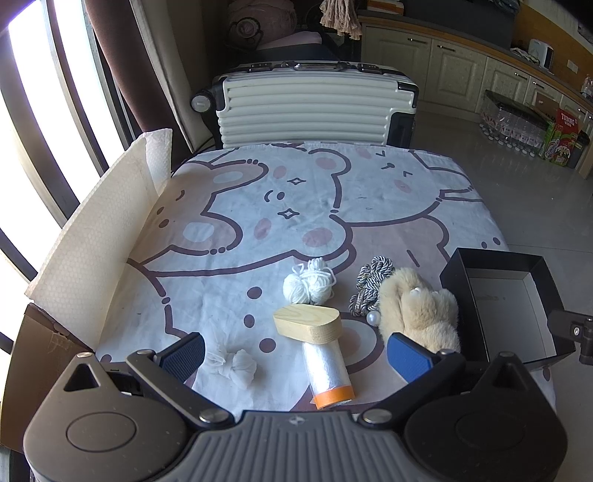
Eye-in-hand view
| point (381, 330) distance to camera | 32.1 cm |
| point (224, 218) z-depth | 48.9 cm |
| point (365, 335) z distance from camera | 34.4 cm |
